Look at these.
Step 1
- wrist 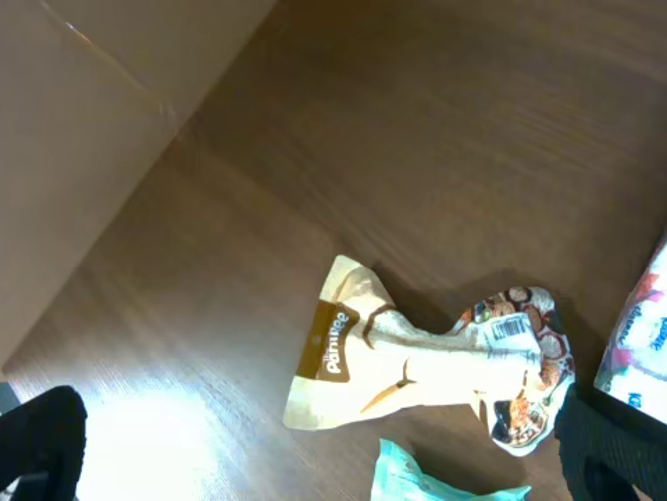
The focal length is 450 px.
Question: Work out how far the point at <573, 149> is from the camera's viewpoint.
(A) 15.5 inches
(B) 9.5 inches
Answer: A

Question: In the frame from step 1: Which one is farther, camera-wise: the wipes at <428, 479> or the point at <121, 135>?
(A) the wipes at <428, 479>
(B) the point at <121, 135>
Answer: B

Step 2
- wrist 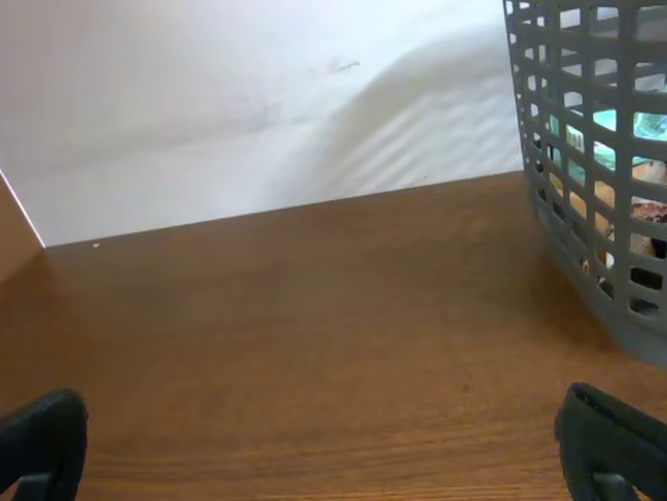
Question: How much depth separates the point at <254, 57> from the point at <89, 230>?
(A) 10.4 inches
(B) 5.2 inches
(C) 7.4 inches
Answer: B

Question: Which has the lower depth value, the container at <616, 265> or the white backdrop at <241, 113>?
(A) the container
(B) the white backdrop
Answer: A

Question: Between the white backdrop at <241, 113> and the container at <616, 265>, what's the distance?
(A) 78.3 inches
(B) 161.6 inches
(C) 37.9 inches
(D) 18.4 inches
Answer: D

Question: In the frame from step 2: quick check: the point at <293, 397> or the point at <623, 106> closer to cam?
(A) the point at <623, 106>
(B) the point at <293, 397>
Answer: A

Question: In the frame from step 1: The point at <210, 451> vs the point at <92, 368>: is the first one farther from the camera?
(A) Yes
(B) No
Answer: B

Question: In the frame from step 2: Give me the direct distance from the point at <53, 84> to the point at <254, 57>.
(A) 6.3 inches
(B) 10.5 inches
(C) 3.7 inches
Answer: B

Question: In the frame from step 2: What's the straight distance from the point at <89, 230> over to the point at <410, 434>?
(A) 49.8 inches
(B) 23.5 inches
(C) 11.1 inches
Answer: B

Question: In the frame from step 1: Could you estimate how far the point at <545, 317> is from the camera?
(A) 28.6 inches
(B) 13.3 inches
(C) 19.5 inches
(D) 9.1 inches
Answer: B

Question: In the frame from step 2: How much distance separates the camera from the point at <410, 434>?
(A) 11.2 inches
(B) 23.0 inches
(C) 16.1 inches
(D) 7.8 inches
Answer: A

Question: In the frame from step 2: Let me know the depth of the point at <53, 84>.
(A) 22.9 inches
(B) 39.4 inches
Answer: A

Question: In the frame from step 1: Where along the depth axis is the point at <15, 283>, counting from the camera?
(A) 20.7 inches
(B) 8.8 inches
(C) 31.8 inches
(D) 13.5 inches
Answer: A

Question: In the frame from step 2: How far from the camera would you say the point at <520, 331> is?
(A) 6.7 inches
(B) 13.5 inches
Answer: B

